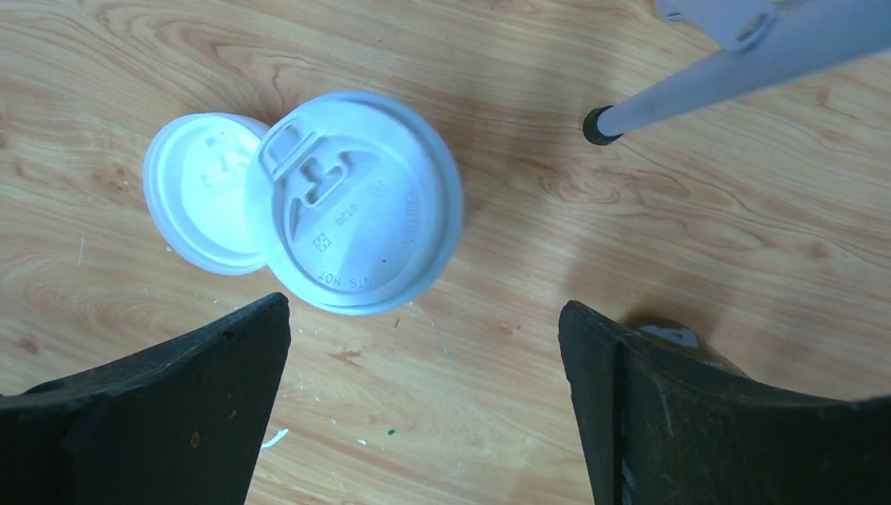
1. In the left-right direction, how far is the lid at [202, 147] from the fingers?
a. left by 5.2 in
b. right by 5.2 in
a. left by 5.2 in
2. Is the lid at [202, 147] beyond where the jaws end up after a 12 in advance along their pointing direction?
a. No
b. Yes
a. No
